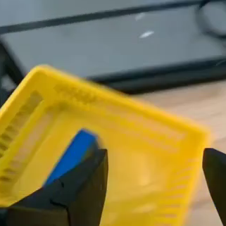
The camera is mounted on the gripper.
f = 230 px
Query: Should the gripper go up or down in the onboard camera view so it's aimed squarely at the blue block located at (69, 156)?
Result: down
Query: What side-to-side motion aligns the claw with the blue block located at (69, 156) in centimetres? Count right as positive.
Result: -6.2
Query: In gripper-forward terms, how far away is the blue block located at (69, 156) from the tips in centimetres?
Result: 6.6
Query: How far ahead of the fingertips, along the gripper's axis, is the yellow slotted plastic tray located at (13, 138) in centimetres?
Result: 7.9
